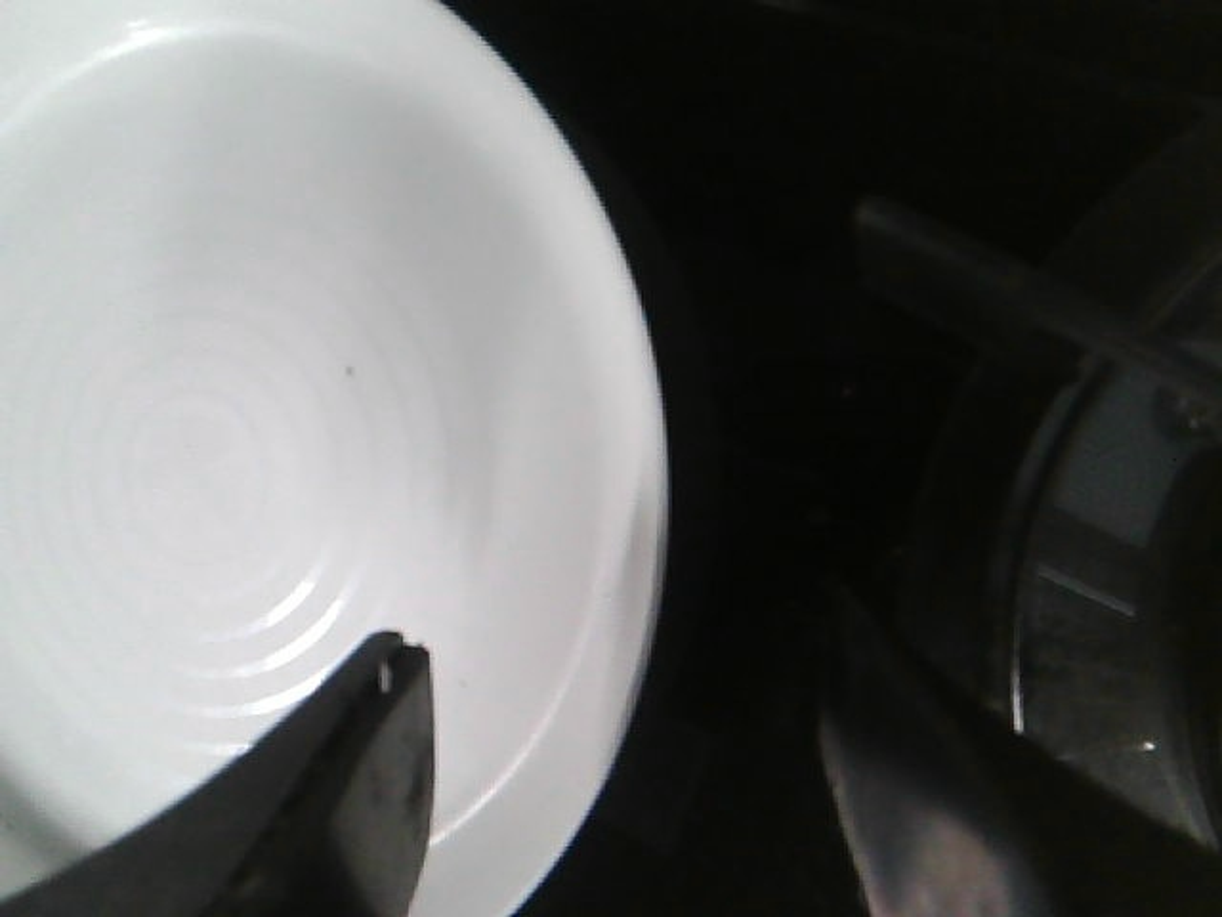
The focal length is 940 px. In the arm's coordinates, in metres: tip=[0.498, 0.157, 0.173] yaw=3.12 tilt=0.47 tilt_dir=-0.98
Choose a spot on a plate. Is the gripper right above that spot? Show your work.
Plate: at (329, 381)
Where the gripper would land: (690, 637)
Error right in the image ≈ -0.062 m
Error up in the image ≈ 0.044 m
Image right, in the arm's axes = (cos(yaw), sin(yaw)) = (cos(3.12), sin(3.12)) = (-1.000, 0.022)
Image up, in the arm's axes = (-sin(yaw), cos(yaw)) = (-0.022, -1.000)
Move = error right * image right + error up * image up = -0.062 * (-1.000, 0.022) + 0.044 * (-0.022, -1.000) = (0.061, -0.045) m
New position = tip + move = (0.498, 0.157) + (0.061, -0.045) = (0.559, 0.112) m
Distance to move = sqrt(0.061^2 + (-0.045)^2) = 0.076 m
Lined up (within 0.02 m)? 0.076 >= 0.02, so no
